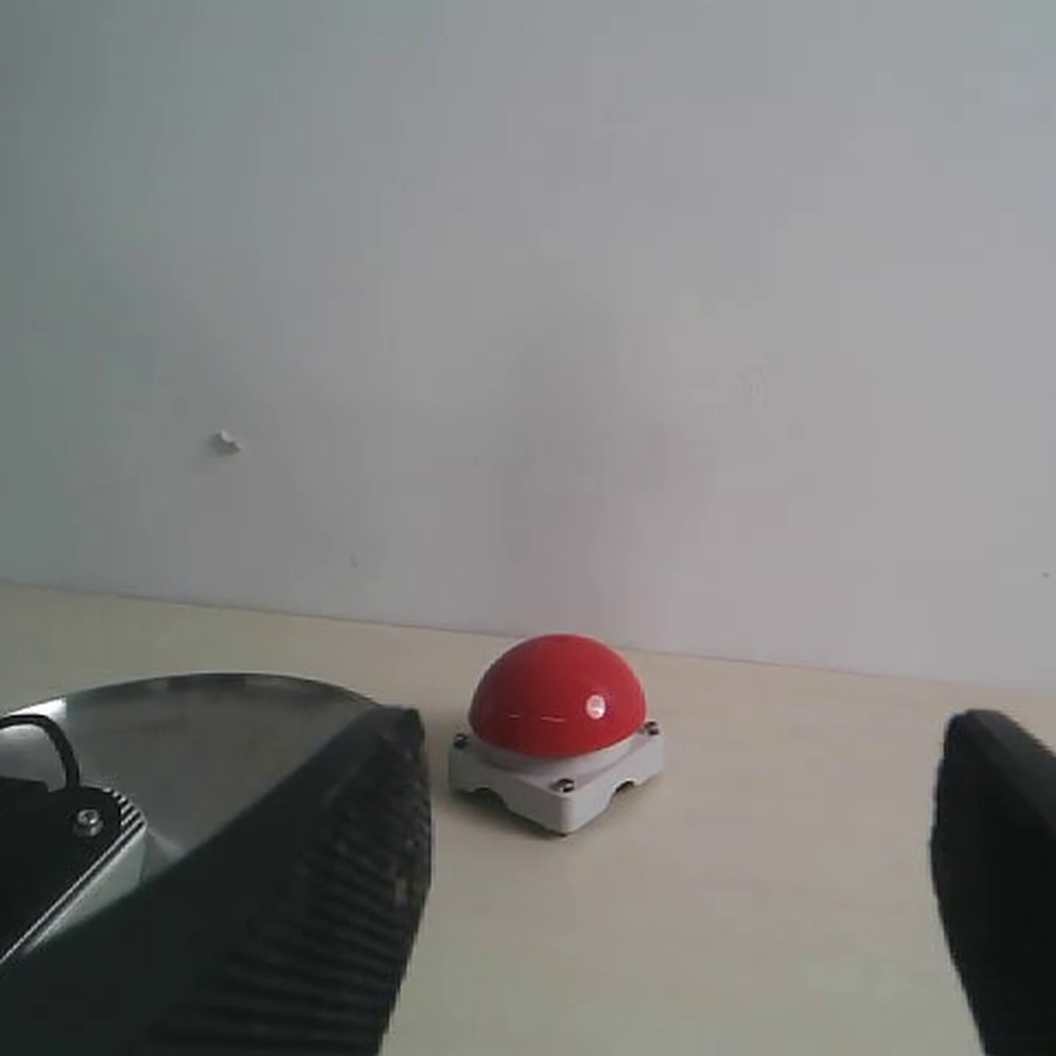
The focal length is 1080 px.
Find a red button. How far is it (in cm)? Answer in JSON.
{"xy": [557, 698], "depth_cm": 52.6}
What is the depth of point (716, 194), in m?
0.632
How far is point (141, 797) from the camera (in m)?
0.543
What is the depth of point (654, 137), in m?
0.629
